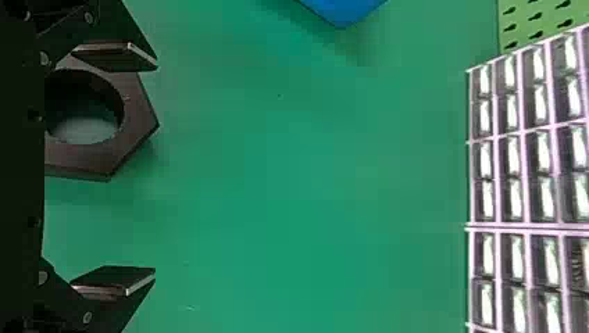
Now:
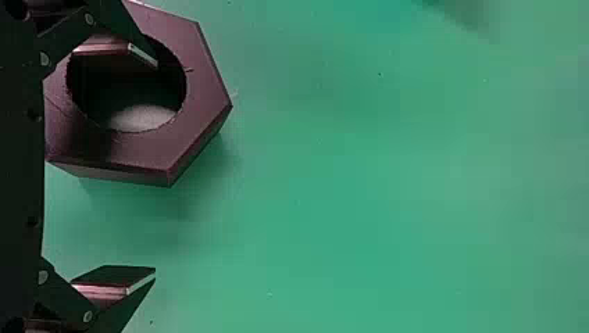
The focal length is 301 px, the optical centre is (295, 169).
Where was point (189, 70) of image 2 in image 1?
[127, 99]
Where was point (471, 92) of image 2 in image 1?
[350, 109]
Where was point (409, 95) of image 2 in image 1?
[302, 111]
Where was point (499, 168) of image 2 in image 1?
[369, 166]
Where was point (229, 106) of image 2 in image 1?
[157, 126]
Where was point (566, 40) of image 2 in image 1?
[423, 71]
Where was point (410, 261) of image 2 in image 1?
[299, 235]
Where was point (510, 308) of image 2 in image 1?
[372, 266]
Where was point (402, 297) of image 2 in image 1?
[292, 261]
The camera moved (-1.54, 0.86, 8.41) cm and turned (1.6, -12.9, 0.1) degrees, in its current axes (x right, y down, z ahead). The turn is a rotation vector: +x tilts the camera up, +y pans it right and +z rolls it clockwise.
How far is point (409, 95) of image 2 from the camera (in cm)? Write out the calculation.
Same point in image 1: (302, 111)
Lens distortion: small
Without the rotation = (302, 111) rotated by (-1.6, 12.9, -0.1) degrees = (371, 118)
Parallax in x = 371 − 409 = -38 px
Pixels from centre = 371 − 295 = 76 px
Depth = (focal length × move right − pixels from centre × move ahead) / parallax = (301 × (-1.54) − 76 × 8.41) / (-38) = (-463.54 − 639.16) / (-38) = -1102.7 / (-38) = 29.0 cm
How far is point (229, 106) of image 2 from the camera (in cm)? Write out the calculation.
Same point in image 1: (157, 126)
Lens distortion: small
Without the rotation = (157, 126) rotated by (-1.6, 12.9, -0.1) degrees = (233, 138)
Parallax in y = 138 − 106 = 32 px
Pixels from centre = 138 − 169 = -31 px
Depth = (focal length × move down − pixels from centre × move ahead) / parallax = (301 × 0.86 − (-31) × 8.41) / 32 = (258.86 − (-260.71)) / 32 = 519.57 / 32 = 16.2 cm
